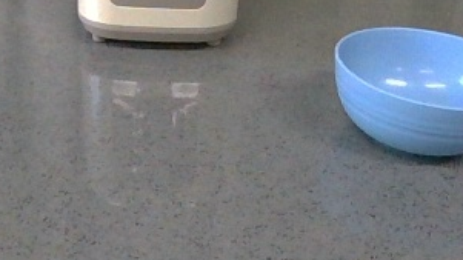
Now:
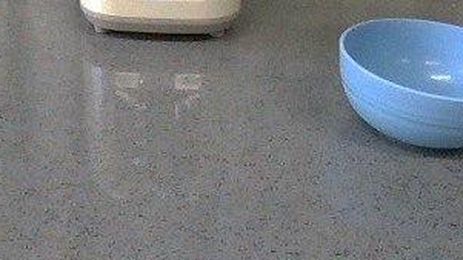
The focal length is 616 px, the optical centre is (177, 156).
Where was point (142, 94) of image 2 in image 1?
[139, 103]
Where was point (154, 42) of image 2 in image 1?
[151, 50]
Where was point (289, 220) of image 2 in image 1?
[285, 228]
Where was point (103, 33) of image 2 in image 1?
[101, 41]
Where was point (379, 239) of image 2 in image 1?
[374, 246]
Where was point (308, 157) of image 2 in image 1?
[304, 165]
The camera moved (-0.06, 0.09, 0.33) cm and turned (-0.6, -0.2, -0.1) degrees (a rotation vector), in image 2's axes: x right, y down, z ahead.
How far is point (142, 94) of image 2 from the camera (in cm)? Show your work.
In image 1: (139, 103)
Lens distortion: small
With the camera's turn undone = (139, 103) rotated by (0.6, 0.2, 0.1) degrees = (141, 96)
Parallax in y = 96 - 94 = 2 px, too small to triangulate
Estimated depth ≈ 48.5 cm
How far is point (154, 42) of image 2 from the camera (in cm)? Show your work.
In image 1: (151, 50)
Lens distortion: small
With the camera's turn undone = (151, 50) rotated by (0.6, 0.2, 0.1) degrees = (153, 43)
Parallax in x = 153 - 154 = -1 px, too small to triangulate
Estimated depth ≈ 58.0 cm
